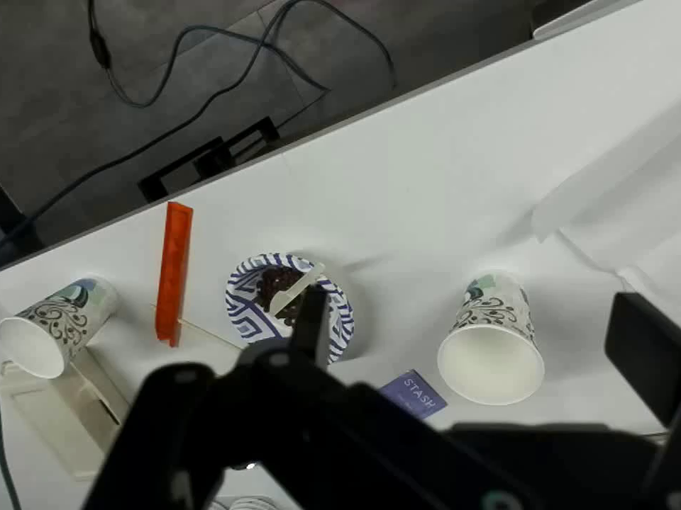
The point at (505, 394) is eleven centimetres above the work surface.
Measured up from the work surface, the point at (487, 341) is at seven centimetres.
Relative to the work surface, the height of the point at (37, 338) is eleven centimetres.
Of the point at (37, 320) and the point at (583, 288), the point at (37, 320) is higher.
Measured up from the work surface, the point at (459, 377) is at eleven centimetres.
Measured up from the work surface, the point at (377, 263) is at zero centimetres.
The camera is forty-six centimetres above the work surface.
